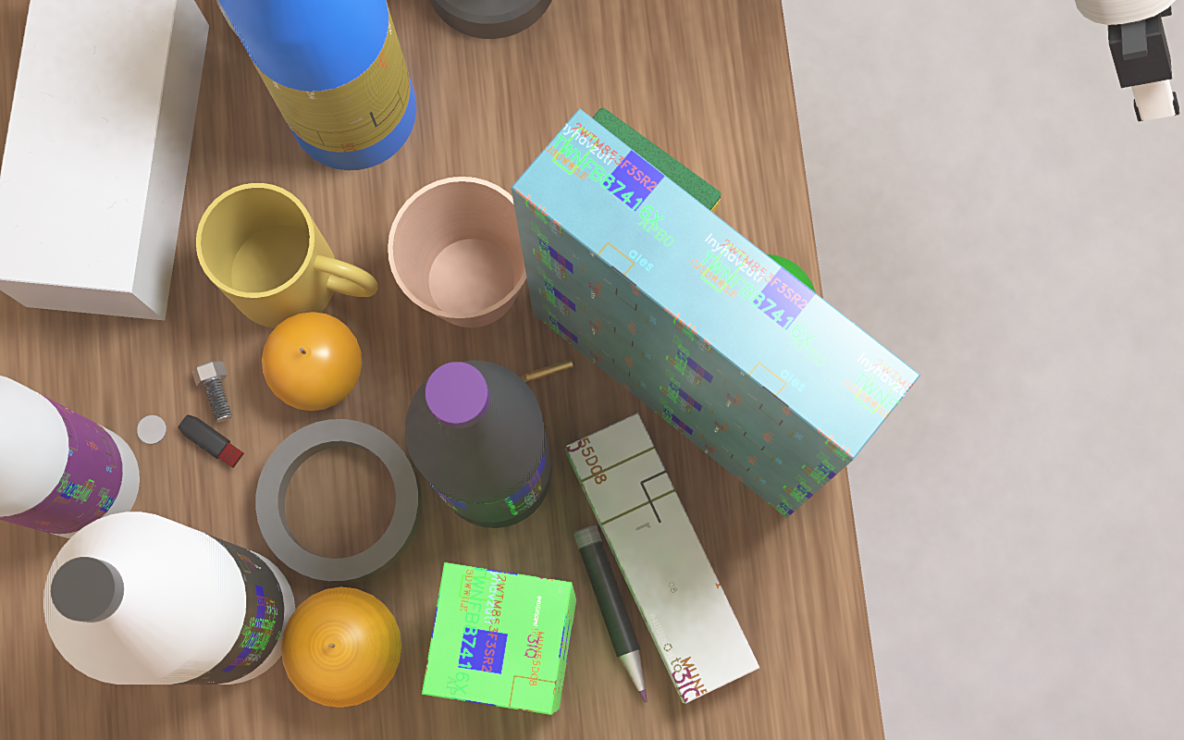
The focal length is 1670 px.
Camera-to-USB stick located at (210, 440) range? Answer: 109.8 cm.
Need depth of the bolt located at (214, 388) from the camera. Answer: 110.0 cm.
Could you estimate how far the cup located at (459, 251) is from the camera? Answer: 112.7 cm.
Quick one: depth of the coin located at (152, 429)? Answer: 110.7 cm.
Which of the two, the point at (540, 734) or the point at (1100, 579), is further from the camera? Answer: The point at (1100, 579).
